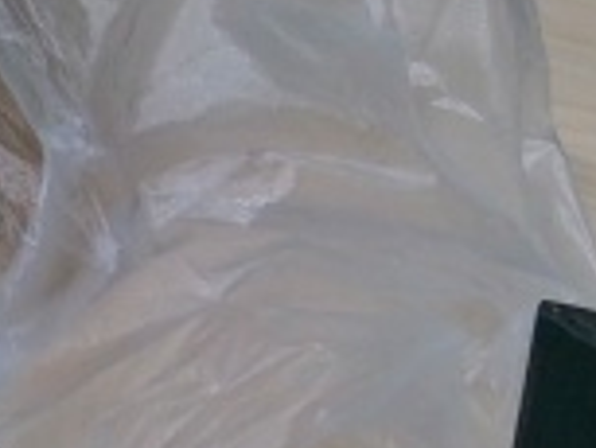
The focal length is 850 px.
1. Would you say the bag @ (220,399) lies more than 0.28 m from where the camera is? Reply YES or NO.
NO
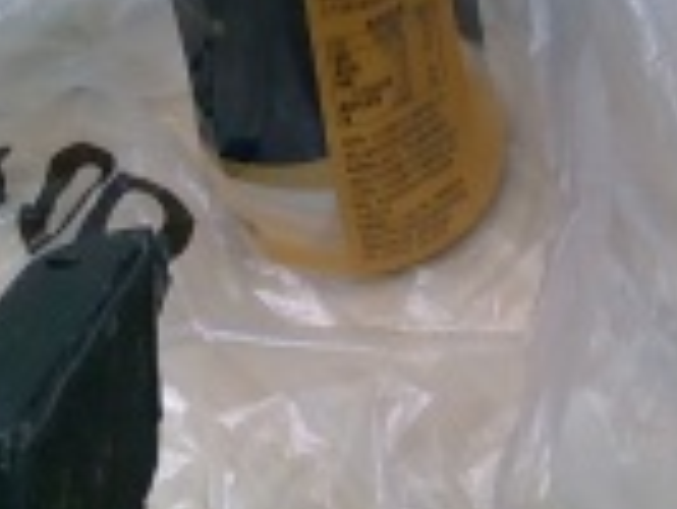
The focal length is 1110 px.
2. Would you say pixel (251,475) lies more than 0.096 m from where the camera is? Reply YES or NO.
YES
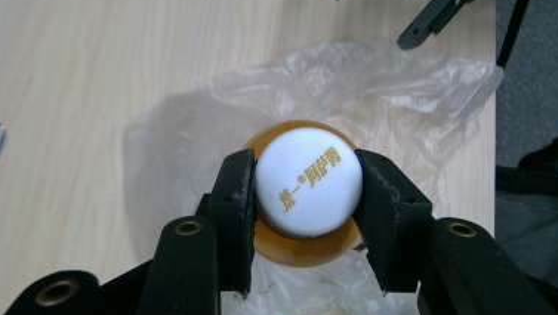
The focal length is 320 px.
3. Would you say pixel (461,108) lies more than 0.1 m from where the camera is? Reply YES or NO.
YES
